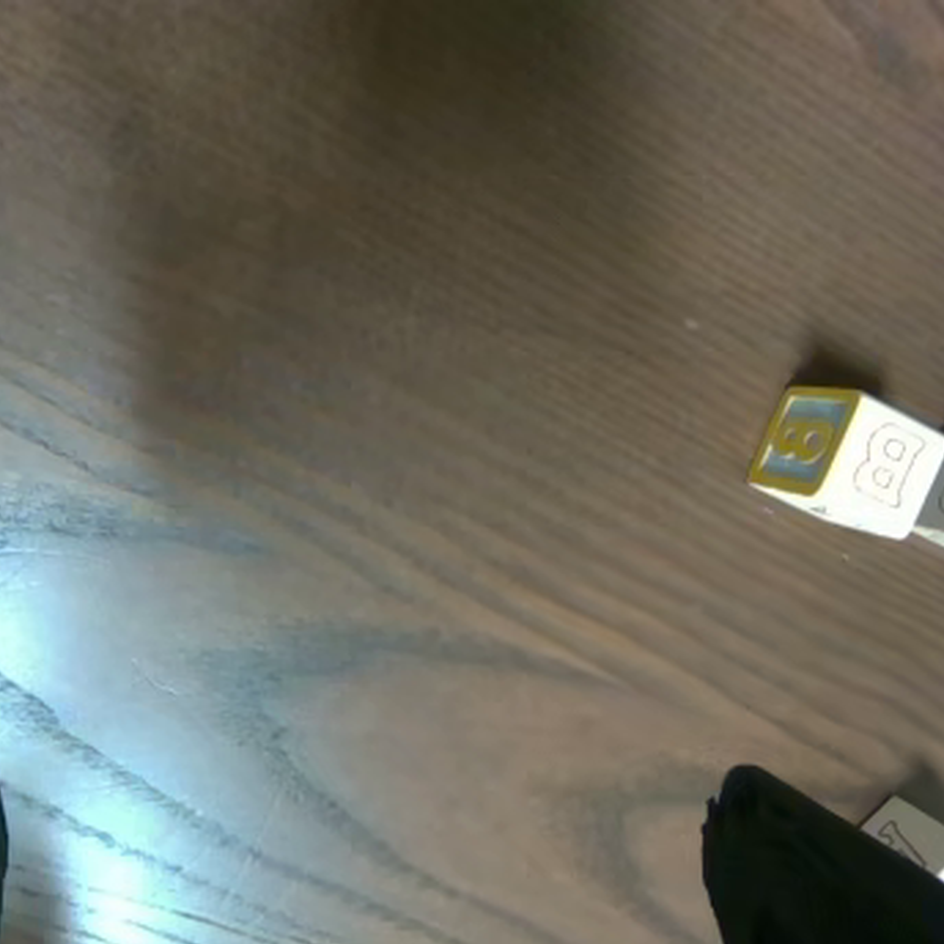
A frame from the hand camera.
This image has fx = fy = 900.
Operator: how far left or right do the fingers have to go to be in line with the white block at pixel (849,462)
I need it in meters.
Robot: right: 0.124 meters
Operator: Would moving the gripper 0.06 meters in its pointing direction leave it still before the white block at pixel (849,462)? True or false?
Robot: true
